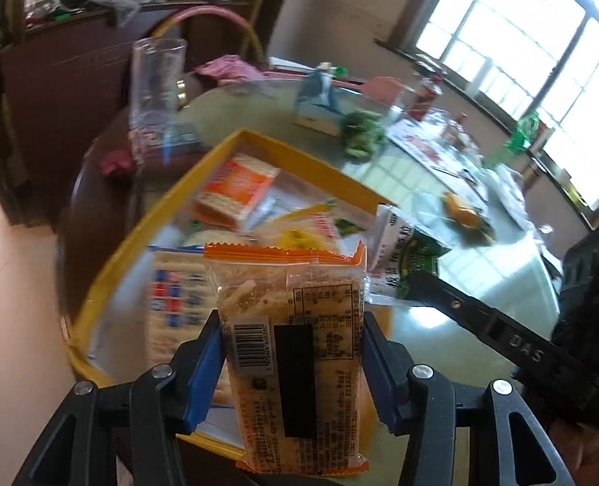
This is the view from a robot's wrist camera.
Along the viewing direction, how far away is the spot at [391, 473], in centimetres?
around 21.1cm
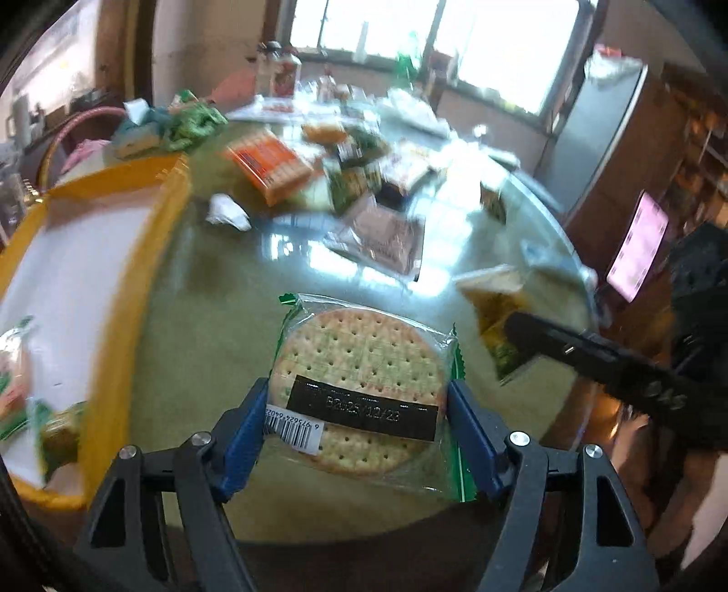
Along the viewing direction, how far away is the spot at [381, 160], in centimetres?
around 33.1cm
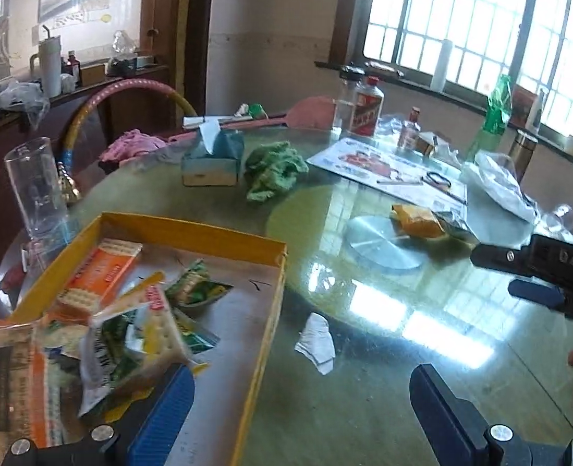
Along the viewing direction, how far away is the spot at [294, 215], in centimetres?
around 45.6cm
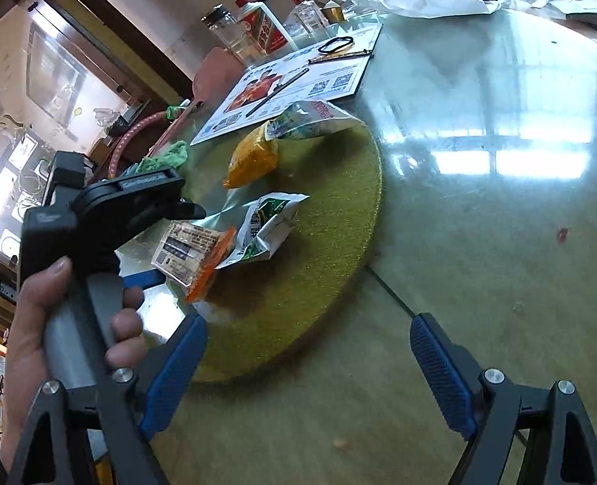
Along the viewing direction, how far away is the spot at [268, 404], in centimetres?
around 18.1cm
